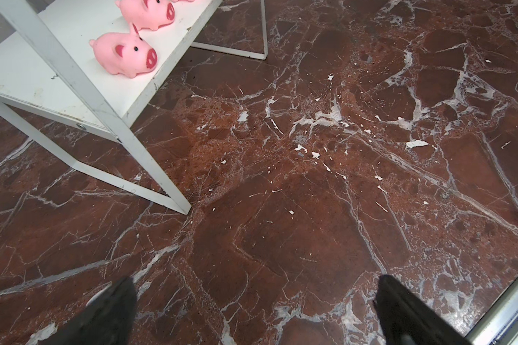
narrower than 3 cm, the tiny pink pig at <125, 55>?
No.
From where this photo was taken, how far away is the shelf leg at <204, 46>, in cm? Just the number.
47.9
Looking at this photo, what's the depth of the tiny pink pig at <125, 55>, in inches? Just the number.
7.4
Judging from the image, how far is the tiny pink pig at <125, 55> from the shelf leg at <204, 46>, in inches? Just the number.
12.4
